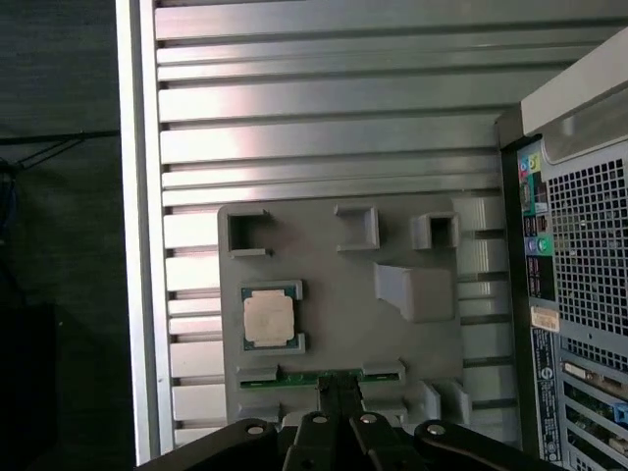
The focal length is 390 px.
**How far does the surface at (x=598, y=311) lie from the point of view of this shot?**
About 26.3 centimeters

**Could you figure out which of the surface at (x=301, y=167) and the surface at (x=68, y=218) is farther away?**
The surface at (x=68, y=218)

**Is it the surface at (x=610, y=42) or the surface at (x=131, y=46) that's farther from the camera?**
The surface at (x=131, y=46)

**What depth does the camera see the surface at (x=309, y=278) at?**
About 35.6 centimeters

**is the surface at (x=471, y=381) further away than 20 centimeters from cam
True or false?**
True

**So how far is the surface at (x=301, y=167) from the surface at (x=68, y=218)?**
About 111.4 centimeters

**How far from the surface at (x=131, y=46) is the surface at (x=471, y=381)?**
About 45.0 centimeters

